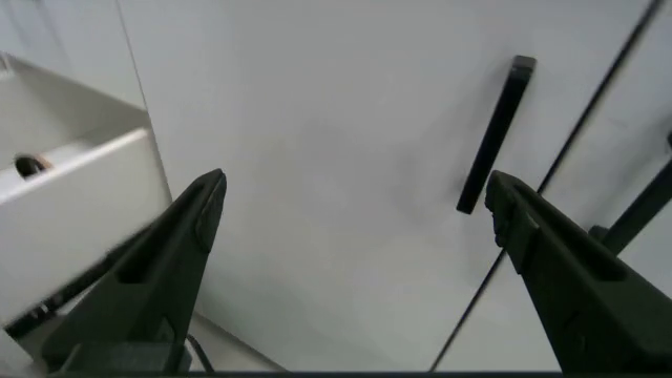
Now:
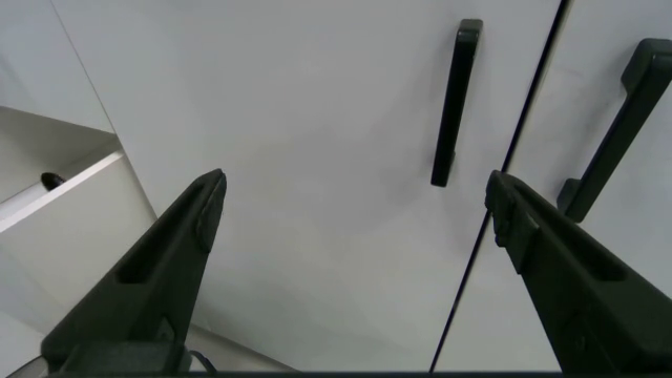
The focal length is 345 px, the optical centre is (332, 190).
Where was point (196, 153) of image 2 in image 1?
[225, 143]
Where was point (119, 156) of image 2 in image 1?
[144, 134]
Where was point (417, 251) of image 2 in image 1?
[429, 271]
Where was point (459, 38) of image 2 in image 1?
[512, 74]
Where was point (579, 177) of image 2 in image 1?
[608, 226]
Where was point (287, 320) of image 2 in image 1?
[284, 318]
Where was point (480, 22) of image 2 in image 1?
[534, 61]
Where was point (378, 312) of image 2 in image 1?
[378, 324]
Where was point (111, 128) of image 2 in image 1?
[144, 104]
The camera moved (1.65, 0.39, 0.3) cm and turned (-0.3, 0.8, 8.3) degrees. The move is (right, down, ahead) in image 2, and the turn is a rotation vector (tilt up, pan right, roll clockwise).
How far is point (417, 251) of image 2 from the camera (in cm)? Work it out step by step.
In image 1: (429, 271)
Lens distortion: small
Corrected for the turn = (429, 271) rotated by (0.3, -0.8, -8.3) degrees = (434, 254)
Disparity in x = 434 - 417 = 17 px
Pixels from centre = 434 - 332 = 102 px
Depth = (focal length · move right - pixels from centre · move ahead) / disparity = (345 · 1.65 - 102 · 0.3) / 17 = (569.25 - 30.6) / 17 = 538.65 / 17 = 31.7 cm
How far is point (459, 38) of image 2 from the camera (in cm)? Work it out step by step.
In image 1: (512, 74)
Lens distortion: small
Corrected for the turn = (512, 74) rotated by (0.3, -0.8, -8.3) degrees = (488, 48)
Disparity in x = 488 - 459 = 29 px
Pixels from centre = 488 - 332 = 156 px
Depth = (focal length · move right - pixels from centre · move ahead) / disparity = (345 · 1.65 - 156 · 0.3) / 29 = (569.25 - 46.8) / 29 = 522.45 / 29 = 18.0 cm
